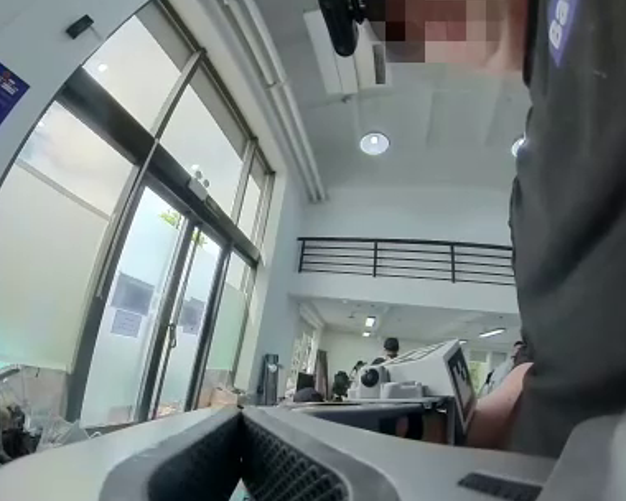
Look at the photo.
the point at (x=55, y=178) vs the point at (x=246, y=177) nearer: point at (x=55, y=178)
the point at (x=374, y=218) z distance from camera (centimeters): 529
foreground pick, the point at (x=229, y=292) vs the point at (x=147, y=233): point at (x=147, y=233)
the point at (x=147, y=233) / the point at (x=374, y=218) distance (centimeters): 436
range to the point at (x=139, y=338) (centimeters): 179
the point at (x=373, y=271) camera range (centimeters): 483
